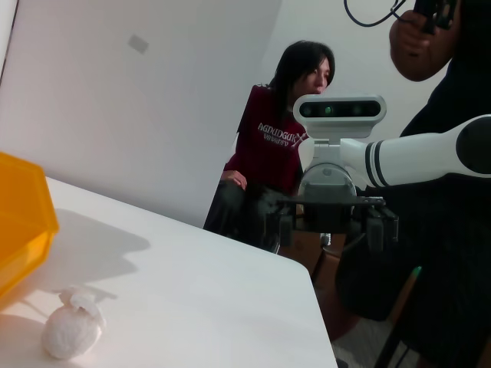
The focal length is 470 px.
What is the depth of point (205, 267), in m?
0.685
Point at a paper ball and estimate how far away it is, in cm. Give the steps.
Pixel: (73, 330)
Opposite edges: (51, 315), (99, 338)
Span in the image = sqrt((99 - 51)**2 + (338 - 315)**2) = 53 px
Actual span ~ 4.6 cm
Depth = focal length * actual span / span in the image = 470 * 4.6 / 53 = 40.8 cm
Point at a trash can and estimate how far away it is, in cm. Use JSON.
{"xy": [23, 222], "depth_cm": 49.9}
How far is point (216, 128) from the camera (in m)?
0.820
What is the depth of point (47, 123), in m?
0.816
